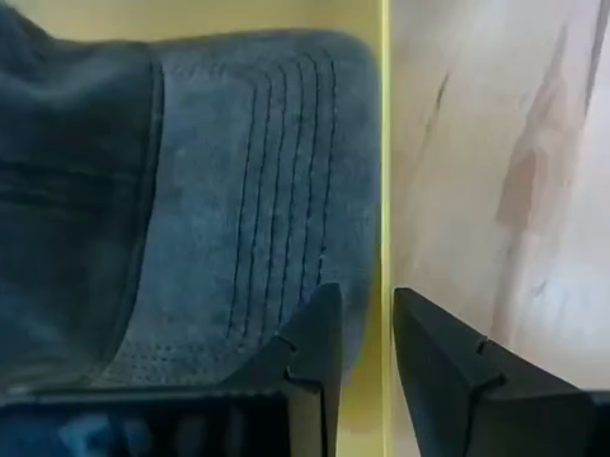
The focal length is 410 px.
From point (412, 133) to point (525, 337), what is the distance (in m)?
0.090

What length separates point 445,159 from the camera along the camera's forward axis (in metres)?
0.162

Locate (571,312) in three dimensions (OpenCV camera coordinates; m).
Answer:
(0.092, 0.029, 0.135)

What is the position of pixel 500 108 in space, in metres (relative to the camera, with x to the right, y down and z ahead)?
(0.078, -0.048, 0.160)

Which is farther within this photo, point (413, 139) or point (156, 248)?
point (413, 139)

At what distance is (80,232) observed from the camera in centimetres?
13.0

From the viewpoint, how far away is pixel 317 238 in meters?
0.123

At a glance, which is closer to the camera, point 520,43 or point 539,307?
point 539,307

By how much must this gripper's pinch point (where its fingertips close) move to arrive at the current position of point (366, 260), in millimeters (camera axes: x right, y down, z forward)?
(0, -11, 12)

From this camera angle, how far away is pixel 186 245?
0.425 ft

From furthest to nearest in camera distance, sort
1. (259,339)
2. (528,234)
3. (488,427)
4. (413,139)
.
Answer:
(413,139)
(528,234)
(259,339)
(488,427)

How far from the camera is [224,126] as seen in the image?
134 mm

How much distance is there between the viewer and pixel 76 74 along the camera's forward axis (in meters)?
0.137

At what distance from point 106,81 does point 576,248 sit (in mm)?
170

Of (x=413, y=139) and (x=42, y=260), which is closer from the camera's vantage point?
(x=42, y=260)

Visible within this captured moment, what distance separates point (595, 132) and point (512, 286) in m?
0.066

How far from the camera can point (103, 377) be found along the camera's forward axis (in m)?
0.131

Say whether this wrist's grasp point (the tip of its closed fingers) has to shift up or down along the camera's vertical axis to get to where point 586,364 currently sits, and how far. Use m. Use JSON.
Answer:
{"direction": "down", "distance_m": 0.026}

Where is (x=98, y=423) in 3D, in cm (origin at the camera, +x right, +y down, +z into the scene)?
(-1.8, 1.7, 3.7)

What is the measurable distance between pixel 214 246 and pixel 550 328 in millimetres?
117

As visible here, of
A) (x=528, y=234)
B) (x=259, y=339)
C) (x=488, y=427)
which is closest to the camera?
(x=488, y=427)

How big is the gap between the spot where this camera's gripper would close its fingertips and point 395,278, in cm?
5.3

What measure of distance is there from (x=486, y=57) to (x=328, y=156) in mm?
93

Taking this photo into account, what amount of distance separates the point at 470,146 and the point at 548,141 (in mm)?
28

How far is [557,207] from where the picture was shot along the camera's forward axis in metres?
0.144

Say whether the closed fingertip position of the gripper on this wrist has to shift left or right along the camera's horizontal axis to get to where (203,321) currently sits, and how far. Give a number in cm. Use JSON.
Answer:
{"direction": "left", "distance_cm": 4.8}

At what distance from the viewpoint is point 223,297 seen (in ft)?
0.410
